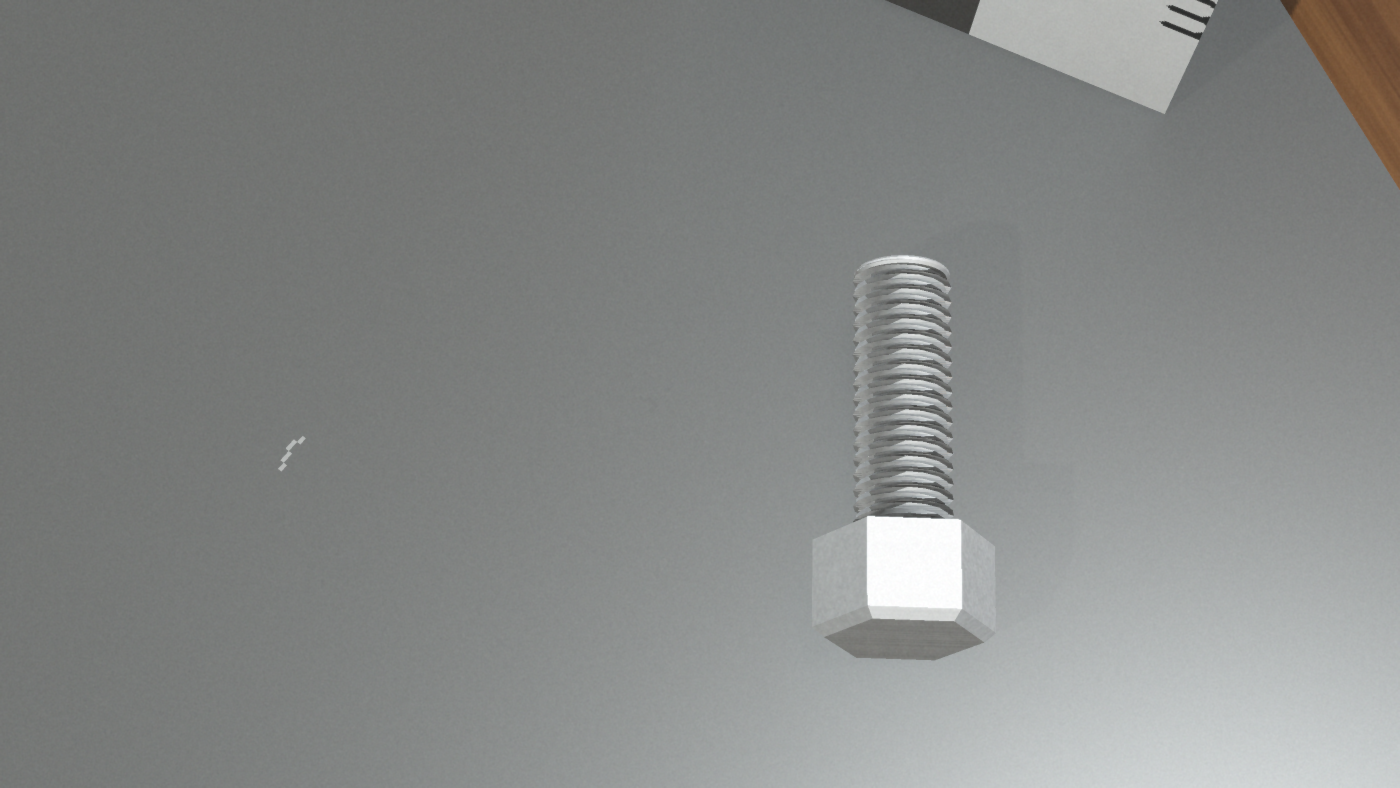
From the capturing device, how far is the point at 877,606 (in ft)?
1.787

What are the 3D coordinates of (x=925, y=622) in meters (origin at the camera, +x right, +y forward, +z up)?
(0.034, 0.547, -0.035)

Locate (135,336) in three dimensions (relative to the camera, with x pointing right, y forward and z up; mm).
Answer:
(-91, 577, 9)

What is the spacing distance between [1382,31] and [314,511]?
0.190 m

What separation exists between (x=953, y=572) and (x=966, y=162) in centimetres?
8.4

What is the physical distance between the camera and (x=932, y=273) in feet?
1.877

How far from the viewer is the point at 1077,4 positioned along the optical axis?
582mm

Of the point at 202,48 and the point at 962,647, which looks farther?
the point at 202,48

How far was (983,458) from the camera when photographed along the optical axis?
58.1cm

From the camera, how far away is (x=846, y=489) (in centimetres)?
57.7

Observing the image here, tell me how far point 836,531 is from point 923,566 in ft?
0.053

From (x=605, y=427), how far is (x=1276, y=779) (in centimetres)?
12.1

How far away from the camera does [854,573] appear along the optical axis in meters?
0.549

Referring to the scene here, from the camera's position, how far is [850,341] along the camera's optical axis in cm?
58.6

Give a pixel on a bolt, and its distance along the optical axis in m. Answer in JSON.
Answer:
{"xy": [903, 518], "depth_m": 0.550}

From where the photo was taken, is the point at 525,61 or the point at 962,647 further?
the point at 525,61

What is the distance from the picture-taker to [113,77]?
0.592m
